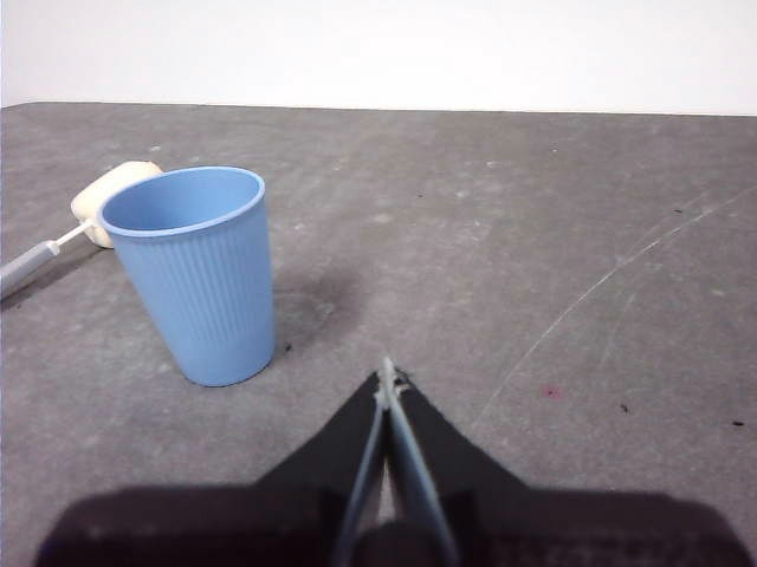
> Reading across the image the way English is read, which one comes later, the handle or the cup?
the cup
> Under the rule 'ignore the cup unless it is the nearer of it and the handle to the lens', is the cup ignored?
no
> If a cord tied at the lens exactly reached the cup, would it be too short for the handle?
yes
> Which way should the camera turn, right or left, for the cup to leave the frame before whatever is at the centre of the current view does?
right
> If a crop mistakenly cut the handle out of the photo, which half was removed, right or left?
left
